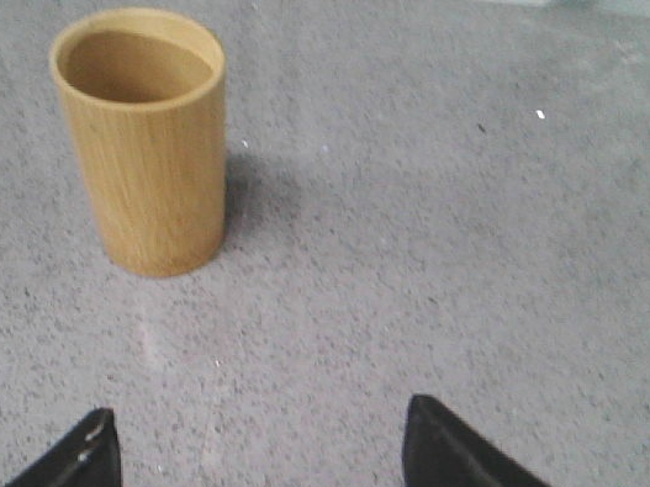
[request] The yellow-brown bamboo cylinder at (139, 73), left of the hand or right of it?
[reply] I'm going with left.
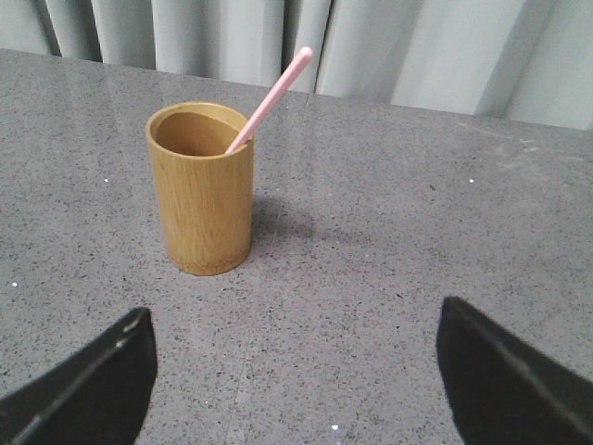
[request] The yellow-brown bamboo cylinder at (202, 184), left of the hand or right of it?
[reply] I'm going with left.
